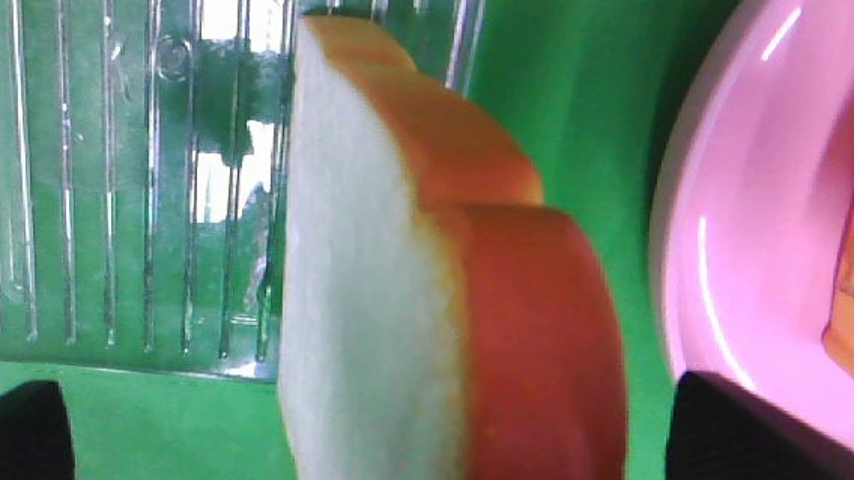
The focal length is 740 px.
how do i move the hand so it points straight at the slice at <403, 401>, left/right and up/down
Answer in a sentence. To face the slice at <403, 401> head-on, the hand should translate 0.1 inches to the right and 0.9 inches up.
